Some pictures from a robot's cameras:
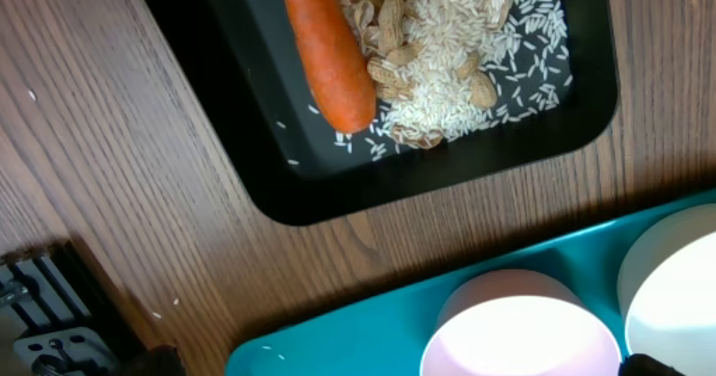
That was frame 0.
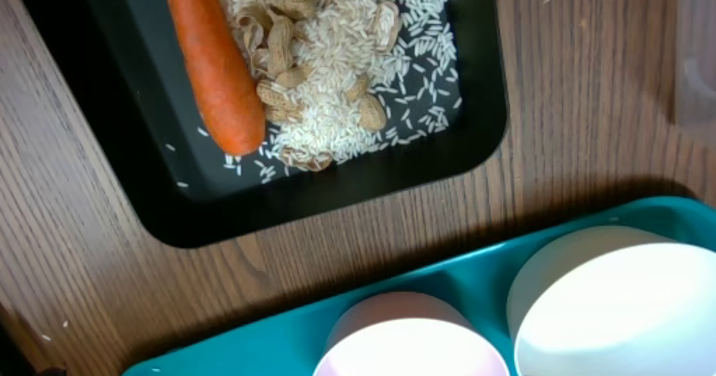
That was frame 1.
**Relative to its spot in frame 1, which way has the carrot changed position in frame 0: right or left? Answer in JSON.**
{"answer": "right"}

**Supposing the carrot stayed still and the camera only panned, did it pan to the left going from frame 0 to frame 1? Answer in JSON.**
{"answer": "no"}

